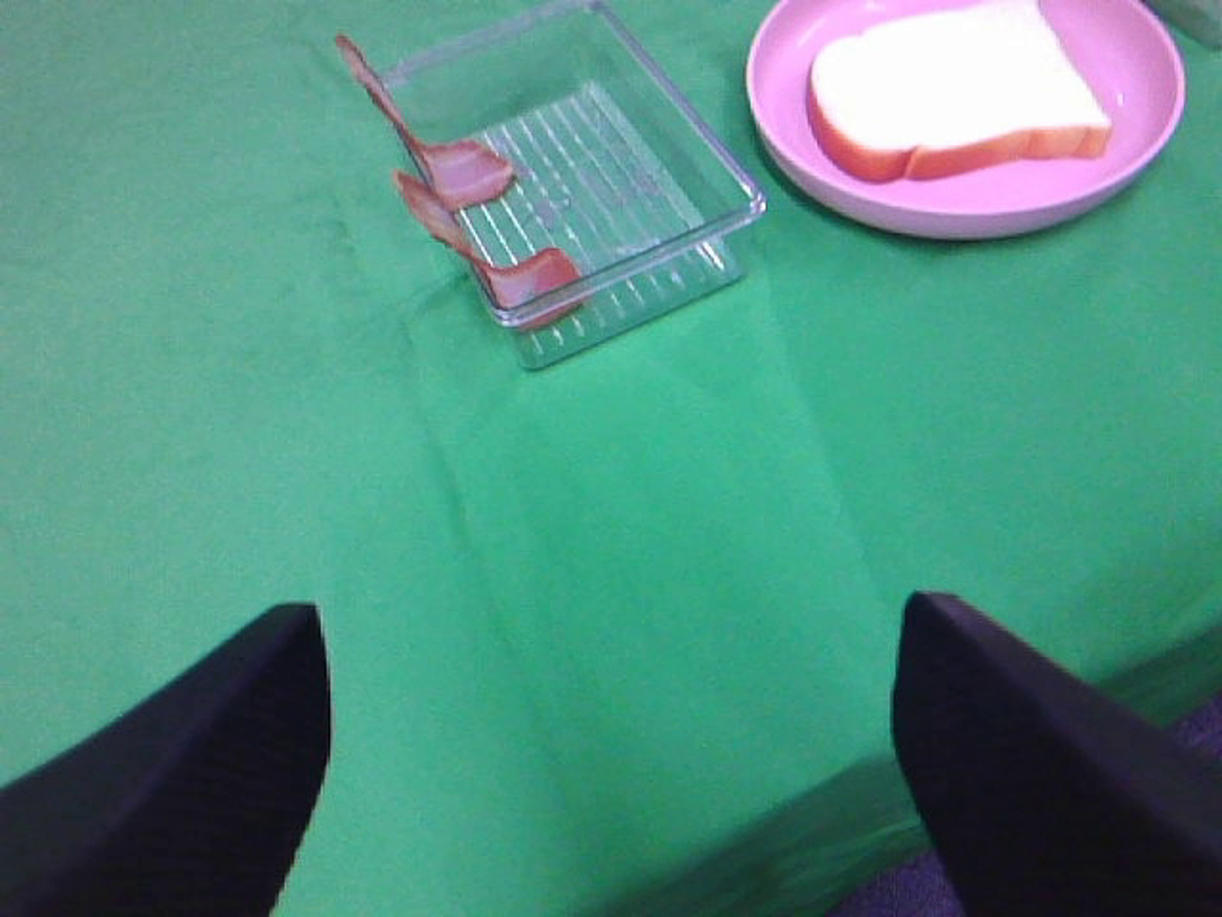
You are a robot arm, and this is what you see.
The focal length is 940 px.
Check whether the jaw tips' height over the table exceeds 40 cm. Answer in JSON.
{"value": false}

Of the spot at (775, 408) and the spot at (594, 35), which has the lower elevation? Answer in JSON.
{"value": "spot at (775, 408)"}

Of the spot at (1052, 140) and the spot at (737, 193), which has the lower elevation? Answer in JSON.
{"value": "spot at (1052, 140)"}

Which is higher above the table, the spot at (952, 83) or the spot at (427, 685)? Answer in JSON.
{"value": "spot at (952, 83)"}

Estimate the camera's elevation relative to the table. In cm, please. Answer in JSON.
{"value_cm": 35.3}

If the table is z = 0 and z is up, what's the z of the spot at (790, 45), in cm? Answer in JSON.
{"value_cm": 1.7}

